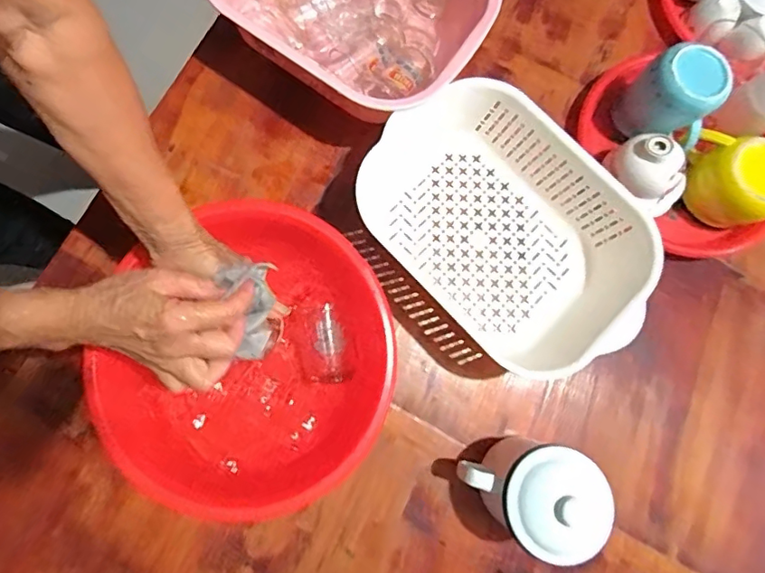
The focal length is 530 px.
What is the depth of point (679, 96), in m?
0.57
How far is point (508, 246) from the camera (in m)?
0.52
